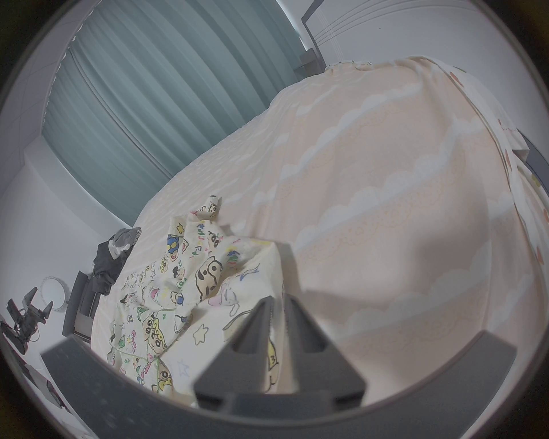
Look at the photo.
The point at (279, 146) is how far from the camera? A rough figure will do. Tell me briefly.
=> The point at (279, 146) lies at roughly 19 centimetres from the camera.
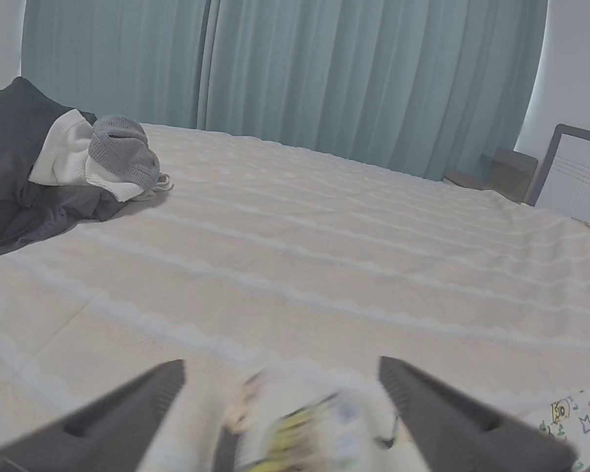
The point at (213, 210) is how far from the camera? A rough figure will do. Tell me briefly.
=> The point at (213, 210) lies at roughly 34 centimetres from the camera.
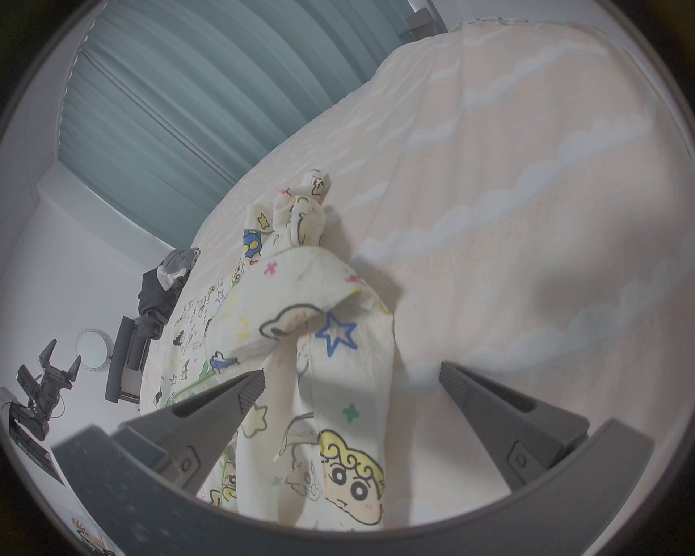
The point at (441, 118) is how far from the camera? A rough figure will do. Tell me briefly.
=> The point at (441, 118) lies at roughly 11 centimetres from the camera.
